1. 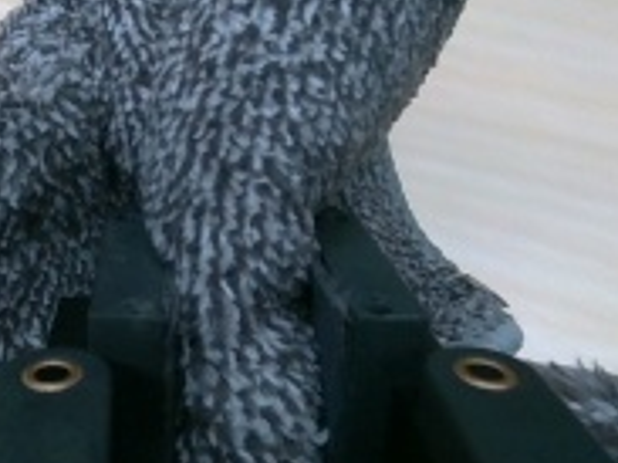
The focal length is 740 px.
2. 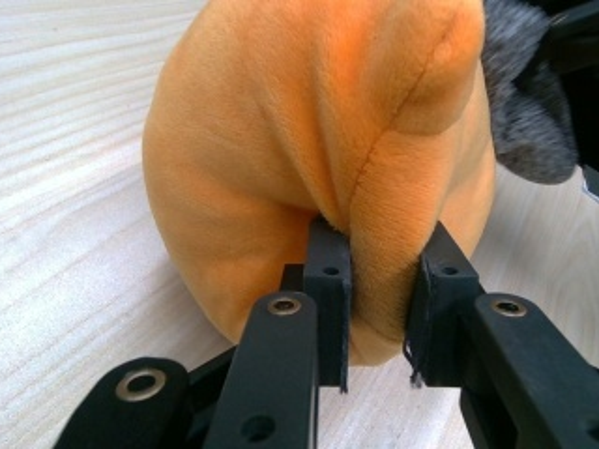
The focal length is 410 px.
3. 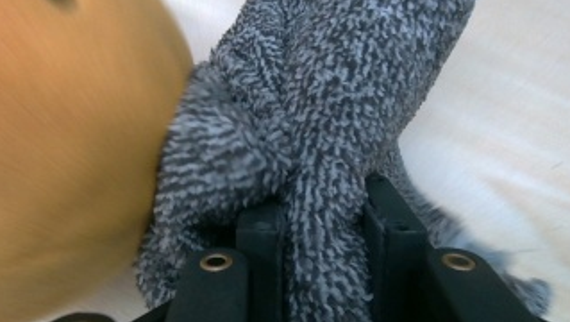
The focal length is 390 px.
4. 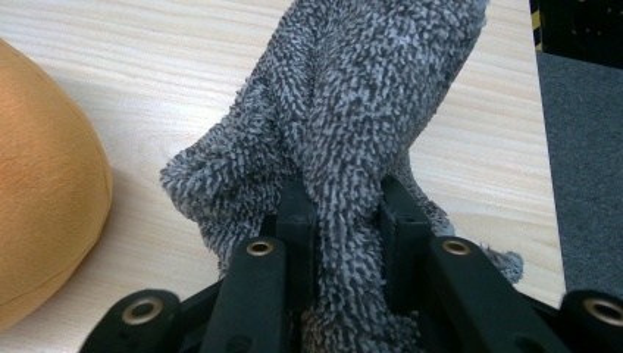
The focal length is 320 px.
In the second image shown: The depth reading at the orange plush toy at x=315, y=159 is 81 millimeters.
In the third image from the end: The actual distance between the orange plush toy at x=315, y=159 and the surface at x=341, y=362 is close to 41 millimeters.
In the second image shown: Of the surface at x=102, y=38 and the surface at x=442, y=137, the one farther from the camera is the surface at x=102, y=38.
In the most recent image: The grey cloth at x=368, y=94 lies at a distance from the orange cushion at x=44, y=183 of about 116 millimeters.
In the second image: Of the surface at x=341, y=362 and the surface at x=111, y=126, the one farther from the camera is the surface at x=111, y=126.
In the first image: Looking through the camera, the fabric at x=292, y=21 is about 84 millimeters away.
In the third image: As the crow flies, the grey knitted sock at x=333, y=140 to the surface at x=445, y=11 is 39 millimeters.
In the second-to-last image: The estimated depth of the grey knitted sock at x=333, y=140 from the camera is 83 millimeters.
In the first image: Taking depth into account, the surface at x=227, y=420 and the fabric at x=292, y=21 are 45 millimeters apart.
